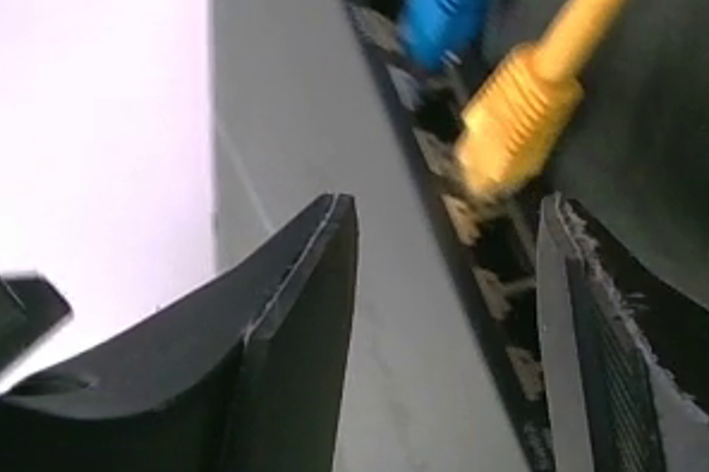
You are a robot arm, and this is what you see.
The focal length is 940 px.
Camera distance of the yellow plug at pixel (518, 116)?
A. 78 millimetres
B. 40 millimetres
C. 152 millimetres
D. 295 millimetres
C

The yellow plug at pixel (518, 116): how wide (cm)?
1.6 centimetres

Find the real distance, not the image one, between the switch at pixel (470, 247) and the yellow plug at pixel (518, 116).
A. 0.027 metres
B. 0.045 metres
A

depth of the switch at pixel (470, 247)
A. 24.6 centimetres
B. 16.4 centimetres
B

